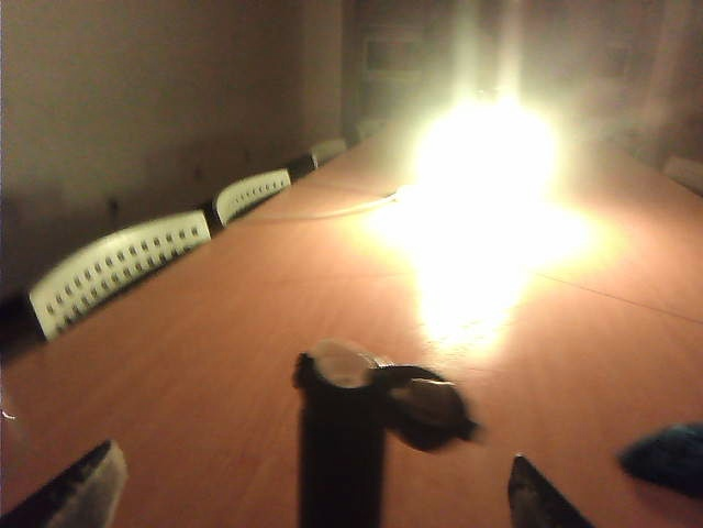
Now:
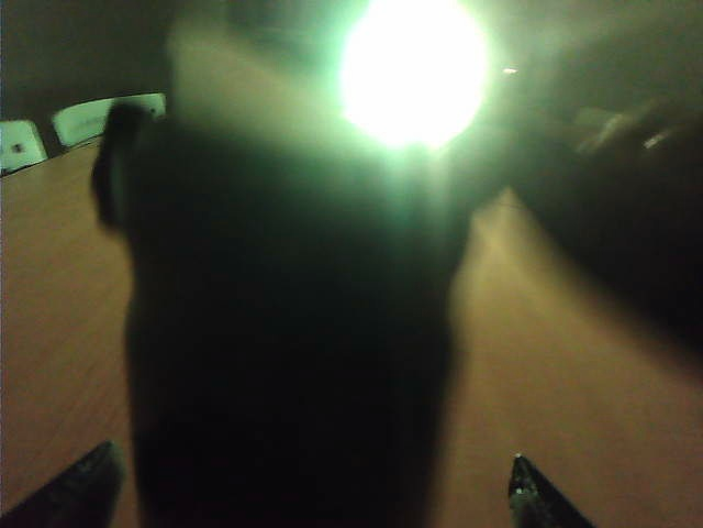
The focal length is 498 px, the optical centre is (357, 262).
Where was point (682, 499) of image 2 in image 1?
[580, 500]
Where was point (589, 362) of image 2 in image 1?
[563, 415]
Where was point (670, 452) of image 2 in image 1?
[587, 475]
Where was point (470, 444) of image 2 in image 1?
[467, 456]
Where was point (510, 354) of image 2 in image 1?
[511, 405]
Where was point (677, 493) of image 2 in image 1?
[579, 496]
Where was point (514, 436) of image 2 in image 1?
[494, 454]
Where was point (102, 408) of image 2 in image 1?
[276, 415]
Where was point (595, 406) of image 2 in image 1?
[553, 443]
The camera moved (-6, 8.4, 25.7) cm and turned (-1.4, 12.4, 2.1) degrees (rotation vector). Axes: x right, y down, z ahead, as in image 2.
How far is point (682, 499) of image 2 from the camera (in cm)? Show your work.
In image 1: (580, 500)
Lens distortion: small
With the camera's turn undone = (580, 500) rotated by (1.4, -12.4, -2.1) degrees = (466, 464)
Parallax in x = 466 - 682 = -216 px
Pixels from centre = 466 - 357 = 109 px
Depth = (focal length * move right - pixels from centre * move ahead) / parallax = (498 * (-6) - 109 * 25.7) / (-216) = (-2988 - 2801.3) / (-216) = -5789.3 / (-216) = 26.8 cm
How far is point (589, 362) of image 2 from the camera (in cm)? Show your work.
In image 1: (563, 415)
Lens distortion: small
With the camera's turn undone = (563, 415) rotated by (1.4, -12.4, -2.1) degrees = (449, 387)
Parallax in x = 449 - 589 = -140 px
Pixels from centre = 449 - 357 = 92 px
Depth = (focal length * move right - pixels from centre * move ahead) / parallax = (498 * (-6) - 92 * 25.7) / (-140) = (-2988 - 2364.4) / (-140) = -5352.4 / (-140) = 38.2 cm
